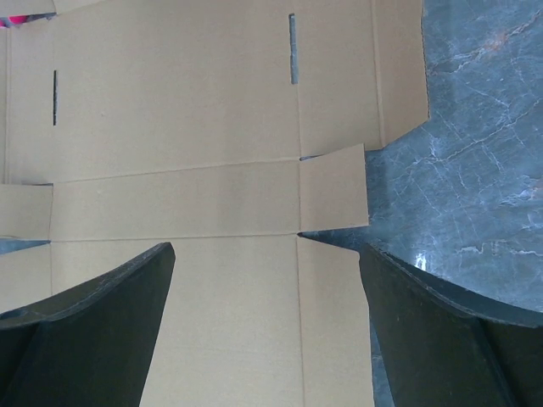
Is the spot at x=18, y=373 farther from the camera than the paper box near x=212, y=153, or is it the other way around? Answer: the paper box near x=212, y=153
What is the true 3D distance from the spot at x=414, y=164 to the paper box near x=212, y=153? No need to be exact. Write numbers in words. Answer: sixteen centimetres
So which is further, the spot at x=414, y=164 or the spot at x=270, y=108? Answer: the spot at x=270, y=108
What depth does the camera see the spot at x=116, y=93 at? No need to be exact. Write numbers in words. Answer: thirty-two centimetres
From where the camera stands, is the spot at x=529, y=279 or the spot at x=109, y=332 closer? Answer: the spot at x=109, y=332
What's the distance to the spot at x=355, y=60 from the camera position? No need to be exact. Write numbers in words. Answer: twenty-five centimetres
